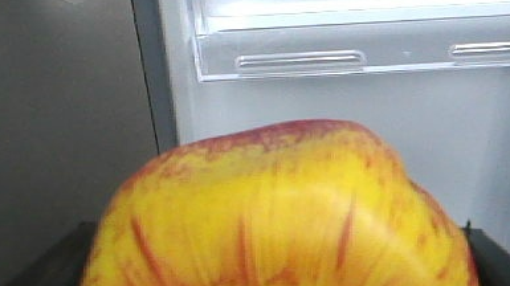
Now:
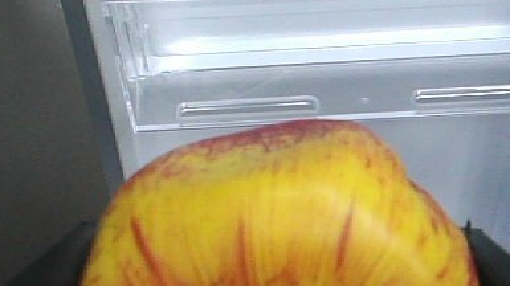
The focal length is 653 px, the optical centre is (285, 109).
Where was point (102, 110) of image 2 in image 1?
[161, 69]
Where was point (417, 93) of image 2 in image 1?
[454, 47]
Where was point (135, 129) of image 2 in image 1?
[200, 79]
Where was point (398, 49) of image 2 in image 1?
[434, 10]
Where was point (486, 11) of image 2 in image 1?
out of view
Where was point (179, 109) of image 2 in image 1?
[238, 61]
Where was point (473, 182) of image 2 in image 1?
[497, 142]
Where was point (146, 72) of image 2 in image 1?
[204, 31]
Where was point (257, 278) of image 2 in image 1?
moved
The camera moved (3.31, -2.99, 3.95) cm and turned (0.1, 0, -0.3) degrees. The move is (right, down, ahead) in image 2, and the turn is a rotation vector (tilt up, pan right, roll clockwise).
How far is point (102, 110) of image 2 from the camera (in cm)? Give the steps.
Match in image 1: (161, 69)
Lens distortion: small
Without the rotation = (161, 69) rotated by (-0.1, 0, 0.3) degrees = (161, 69)
Disparity in x = 161 − 102 = 59 px
Pixels from centre = 161 − 285 = -124 px
Depth = (focal length × move right − pixels from centre × move ahead) / disparity = (653 × 3.31 − (-124) × 3.95) / 59 = (2161.43 − (-489.8)) / 59 = 2651.23 / 59 = 44.9 cm
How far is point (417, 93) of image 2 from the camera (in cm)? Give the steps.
Match in image 1: (454, 47)
Lens distortion: small
Without the rotation = (454, 47) rotated by (-0.1, 0, 0.3) degrees = (454, 49)
Disparity in y = 49 − 93 = -44 px
Pixels from centre = 49 − 109 = -60 px
Depth = (focal length × move down − pixels from centre × move ahead) / disparity = (653 × (-2.99) − (-60) × 3.95) / (-44) = (-1952.47 − (-237)) / (-44) = -1715.47 / (-44) = 39.0 cm
